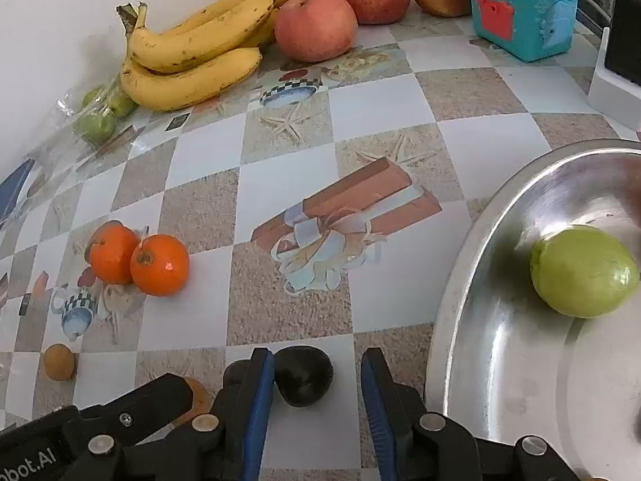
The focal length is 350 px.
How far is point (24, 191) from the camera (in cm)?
40.2
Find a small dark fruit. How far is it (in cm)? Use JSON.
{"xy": [304, 371], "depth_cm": 13.6}
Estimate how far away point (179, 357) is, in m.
0.179
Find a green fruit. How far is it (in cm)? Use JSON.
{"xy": [582, 272], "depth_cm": 10.3}
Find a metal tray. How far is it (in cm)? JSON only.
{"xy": [513, 369], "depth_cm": 12.5}
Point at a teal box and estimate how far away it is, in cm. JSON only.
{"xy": [523, 28], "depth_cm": 17.5}
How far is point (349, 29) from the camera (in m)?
0.235
